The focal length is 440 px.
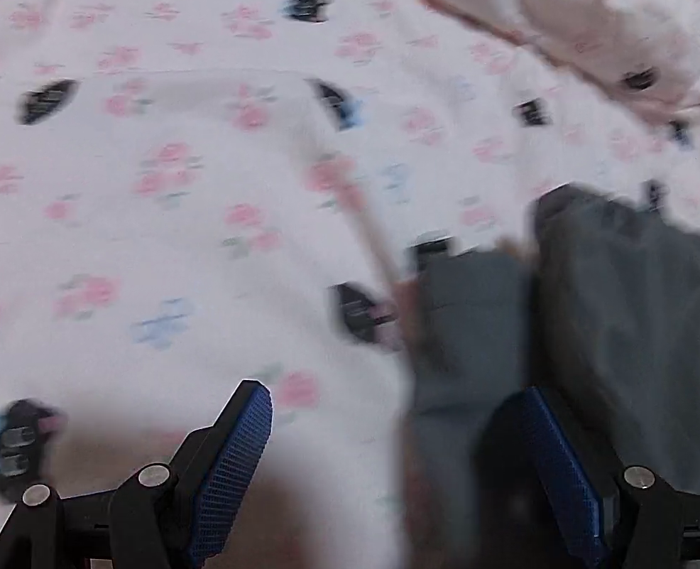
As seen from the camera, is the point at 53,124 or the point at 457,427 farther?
the point at 53,124

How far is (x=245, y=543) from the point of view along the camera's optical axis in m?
0.10

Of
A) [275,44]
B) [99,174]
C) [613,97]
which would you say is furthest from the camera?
[613,97]

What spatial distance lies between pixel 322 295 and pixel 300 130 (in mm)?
76

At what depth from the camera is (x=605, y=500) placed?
0.06 metres

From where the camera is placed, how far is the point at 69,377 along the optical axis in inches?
4.33

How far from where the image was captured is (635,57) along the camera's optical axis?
9.42 inches

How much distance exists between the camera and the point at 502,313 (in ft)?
0.42

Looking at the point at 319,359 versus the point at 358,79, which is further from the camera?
the point at 358,79

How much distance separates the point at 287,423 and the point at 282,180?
0.300ft

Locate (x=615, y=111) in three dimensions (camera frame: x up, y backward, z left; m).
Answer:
(0.133, -0.269, -0.200)

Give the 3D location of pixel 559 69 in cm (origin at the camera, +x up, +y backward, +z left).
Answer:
(15.6, -26.2, -14.9)

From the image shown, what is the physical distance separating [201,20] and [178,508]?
0.25 m

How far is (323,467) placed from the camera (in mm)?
122

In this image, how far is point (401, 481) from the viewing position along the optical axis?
12.6cm

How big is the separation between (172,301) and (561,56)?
11.67 inches

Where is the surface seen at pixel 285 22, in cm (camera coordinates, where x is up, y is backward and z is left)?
(16.3, -23.6, 4.4)

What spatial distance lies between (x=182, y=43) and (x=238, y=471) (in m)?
0.21

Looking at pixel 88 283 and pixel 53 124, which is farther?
pixel 53 124

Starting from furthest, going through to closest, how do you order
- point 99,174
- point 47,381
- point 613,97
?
point 613,97 > point 99,174 > point 47,381

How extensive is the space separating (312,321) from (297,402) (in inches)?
1.06

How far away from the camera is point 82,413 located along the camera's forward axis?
106 millimetres

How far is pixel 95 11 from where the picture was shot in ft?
0.62
